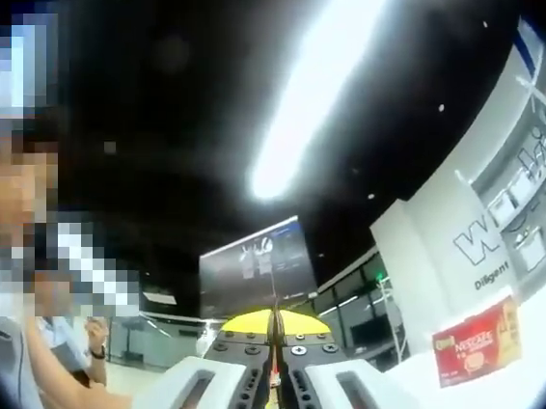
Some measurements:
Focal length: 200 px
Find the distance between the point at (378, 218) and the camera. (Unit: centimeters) It's roughly 284.3 cm from the lens.
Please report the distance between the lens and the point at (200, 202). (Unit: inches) Looks like 94.1 in.
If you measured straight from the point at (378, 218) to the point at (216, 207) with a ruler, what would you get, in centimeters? roughly 236.2 cm
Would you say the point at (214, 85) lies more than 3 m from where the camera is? no
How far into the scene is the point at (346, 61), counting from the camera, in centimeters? The depth is 116.6 cm.
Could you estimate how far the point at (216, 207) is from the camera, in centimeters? 247.8 cm or so.
